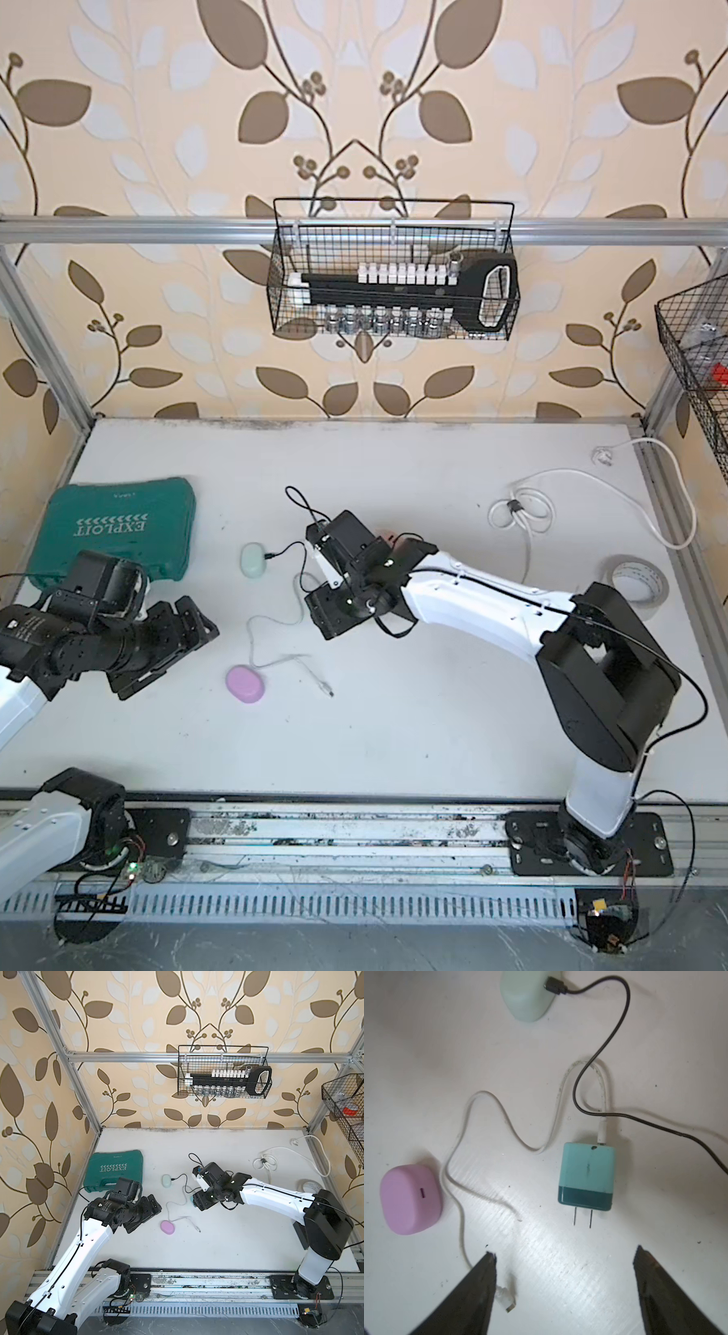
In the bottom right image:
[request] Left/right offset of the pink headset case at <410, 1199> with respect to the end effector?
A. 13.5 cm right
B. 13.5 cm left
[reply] B. 13.5 cm left
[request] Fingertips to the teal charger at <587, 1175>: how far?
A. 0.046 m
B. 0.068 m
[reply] B. 0.068 m
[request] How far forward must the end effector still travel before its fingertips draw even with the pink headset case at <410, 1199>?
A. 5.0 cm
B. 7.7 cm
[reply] B. 7.7 cm
